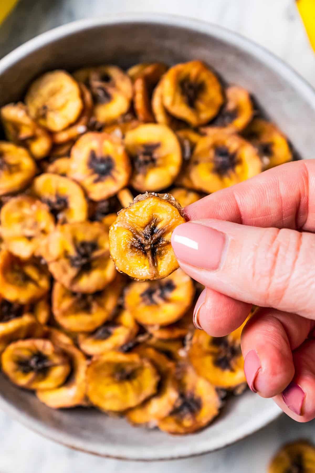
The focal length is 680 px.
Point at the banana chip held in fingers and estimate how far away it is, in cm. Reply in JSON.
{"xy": [146, 236], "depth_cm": 19.3}
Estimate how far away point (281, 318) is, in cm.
22.6
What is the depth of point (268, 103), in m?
0.286
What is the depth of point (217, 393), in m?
0.275
